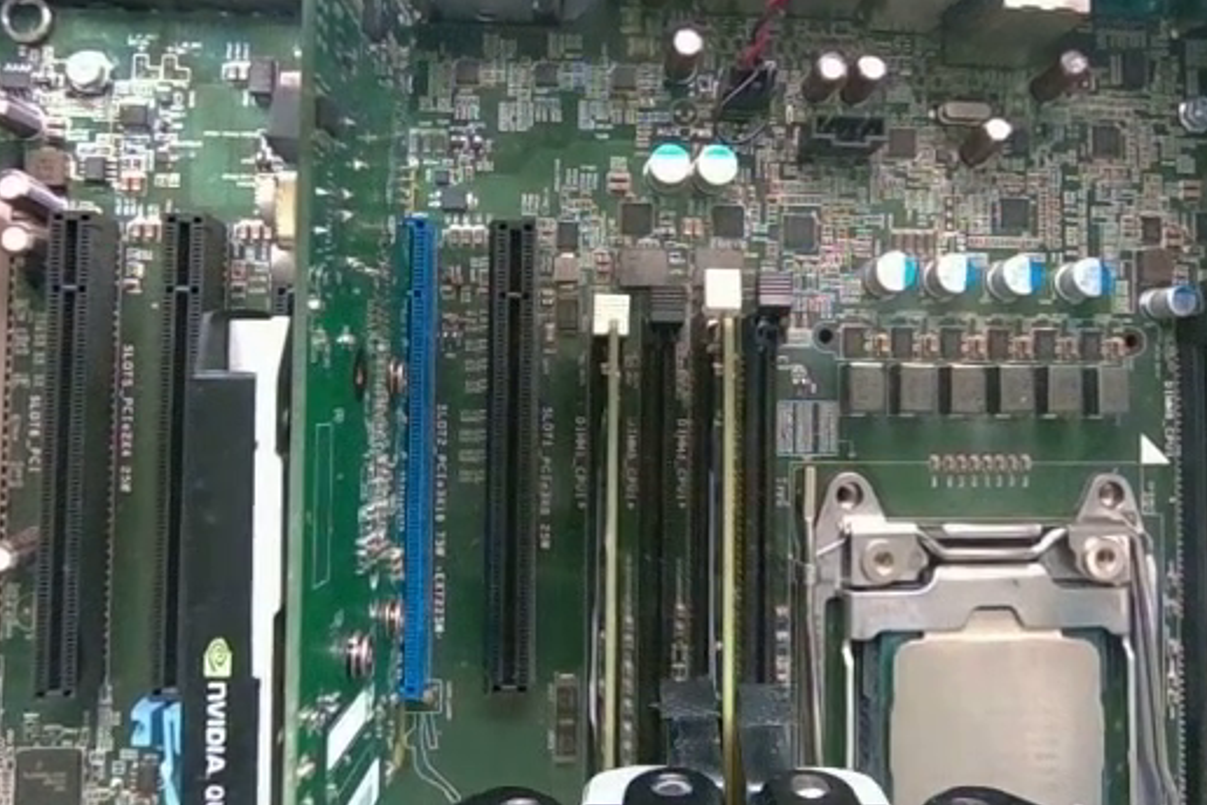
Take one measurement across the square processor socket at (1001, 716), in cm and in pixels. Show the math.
Actual size ~ 4.4 cm
Edge pixels: (890, 715), (1105, 717)
Size in the image = sqrt((1105 - 890)**2 + (717 - 715)**2) = 215 px
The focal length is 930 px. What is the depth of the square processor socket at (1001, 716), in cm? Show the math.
Depth = focal length * actual size / size in the image = 930 * 4.4 / 215 = 19.0 cm
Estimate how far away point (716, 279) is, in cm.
17.1
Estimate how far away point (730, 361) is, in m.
0.172
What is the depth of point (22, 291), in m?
0.175
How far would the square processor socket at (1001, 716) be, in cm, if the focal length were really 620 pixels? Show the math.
Depth = focal length * actual size / size in the image = 620 * 4.4 / 215 = 12.7 cm
